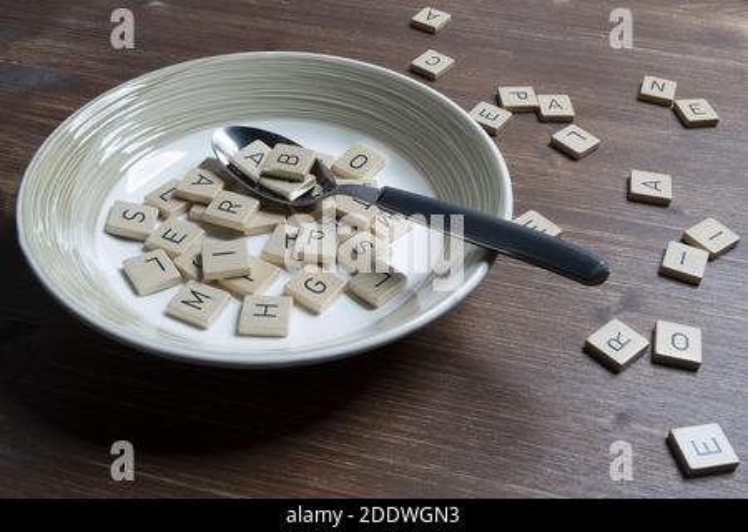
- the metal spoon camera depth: 0.516 meters
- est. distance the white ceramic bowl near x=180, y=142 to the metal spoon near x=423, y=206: 0.138 meters
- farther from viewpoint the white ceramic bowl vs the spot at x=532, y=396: the white ceramic bowl
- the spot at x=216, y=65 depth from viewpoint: 0.594 meters
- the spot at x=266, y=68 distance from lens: 0.600 meters
